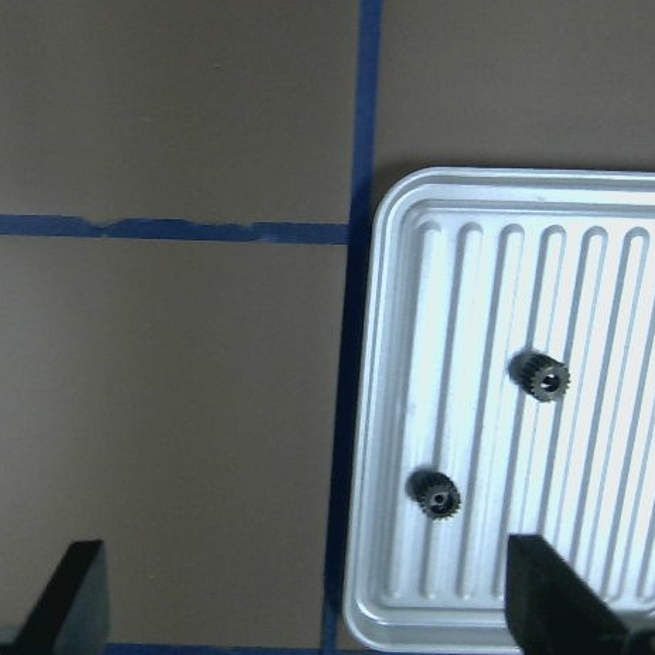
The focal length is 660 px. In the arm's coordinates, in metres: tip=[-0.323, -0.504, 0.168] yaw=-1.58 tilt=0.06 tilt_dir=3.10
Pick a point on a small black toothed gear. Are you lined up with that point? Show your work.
Small black toothed gear: at (543, 378)
Going straight down, the gripper lands at: (277, 364)
Offset right in the image ≈ 0.133 m
Offset up in the image ≈ -0.007 m
Image right, in the arm's axes = (cos(yaw), sin(yaw)) = (cos(-1.58), sin(-1.58)) = (-0.009, -1.000)
Image up, in the arm's axes = (-sin(yaw), cos(yaw)) = (1.000, -0.009)
Move = offset right × image right + offset up × image up = 0.133 × (-0.009, -1.000) + (-0.007) × (1.000, -0.009) = (-0.008, -0.133) m
Goal = tip + move = (-0.323, -0.504) + (-0.008, -0.133) = (-0.331, -0.637) m
Distance to move = √((-0.008)² + (-0.133)²) = 0.133 m
Lined up (within 0.02 m)? 0.133 ≥ 0.02, so no
